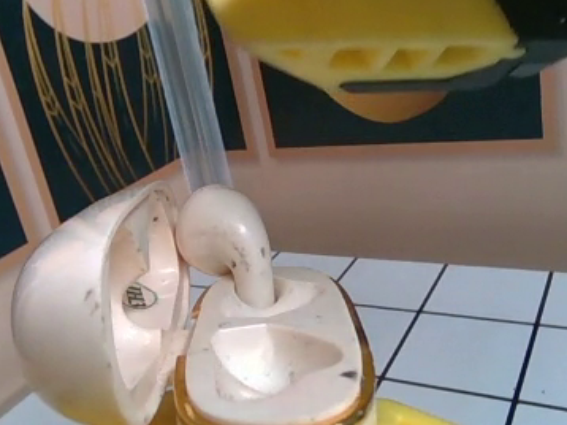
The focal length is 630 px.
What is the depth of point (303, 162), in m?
0.77
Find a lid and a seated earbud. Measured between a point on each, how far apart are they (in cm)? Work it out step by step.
Lid: at (102, 289), depth: about 7.3 cm
Seated earbud: at (222, 235), depth: about 8.7 cm
Offset in the image plane: about 1.4 cm
Depth offset = 8.7 - 7.3 = 1.4 cm
Distance = sqrt(offset in the image plane^2 + depth offset^2) = sqrt(1.4^2 + 1.4^2) = 2.0 cm
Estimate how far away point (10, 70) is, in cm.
59.7
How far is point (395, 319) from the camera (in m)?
0.57
